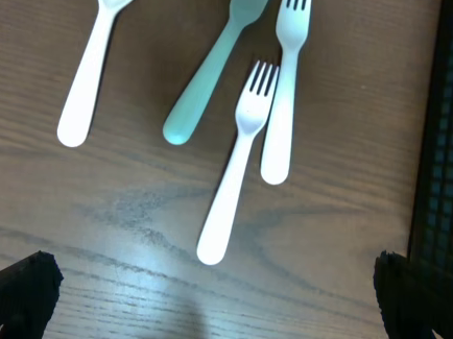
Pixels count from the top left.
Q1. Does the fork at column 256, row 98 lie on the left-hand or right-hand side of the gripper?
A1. right

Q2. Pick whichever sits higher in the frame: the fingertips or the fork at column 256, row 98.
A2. the fork at column 256, row 98

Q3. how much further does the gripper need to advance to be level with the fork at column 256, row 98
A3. 185 mm

